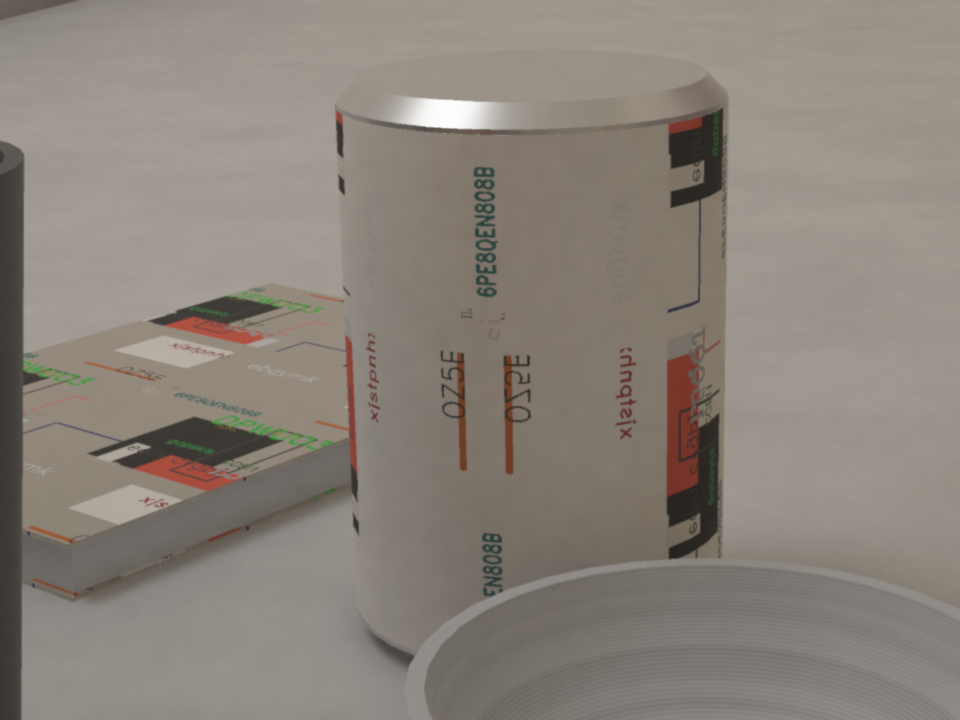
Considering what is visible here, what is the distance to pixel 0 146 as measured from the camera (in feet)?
1.050

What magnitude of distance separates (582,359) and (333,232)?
0.401 metres

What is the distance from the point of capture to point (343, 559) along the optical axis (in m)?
0.437

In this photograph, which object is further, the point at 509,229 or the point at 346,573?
the point at 346,573

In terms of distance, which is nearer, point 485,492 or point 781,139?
point 485,492

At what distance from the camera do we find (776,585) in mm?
345

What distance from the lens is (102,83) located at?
111.6 centimetres

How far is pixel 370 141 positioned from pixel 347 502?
136 mm

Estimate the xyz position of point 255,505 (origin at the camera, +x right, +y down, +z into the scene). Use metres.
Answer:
(-0.051, 0.033, 0.457)

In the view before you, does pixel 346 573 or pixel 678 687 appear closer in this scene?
pixel 678 687

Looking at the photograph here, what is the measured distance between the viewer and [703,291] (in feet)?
1.201

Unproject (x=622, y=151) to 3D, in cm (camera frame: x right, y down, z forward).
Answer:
(2.5, -3.6, 34.5)

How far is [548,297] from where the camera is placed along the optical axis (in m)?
0.350

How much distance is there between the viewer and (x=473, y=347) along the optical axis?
0.354m

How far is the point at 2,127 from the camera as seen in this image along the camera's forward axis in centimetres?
98.4

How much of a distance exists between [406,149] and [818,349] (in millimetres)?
261

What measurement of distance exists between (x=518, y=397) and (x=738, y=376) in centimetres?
21.5
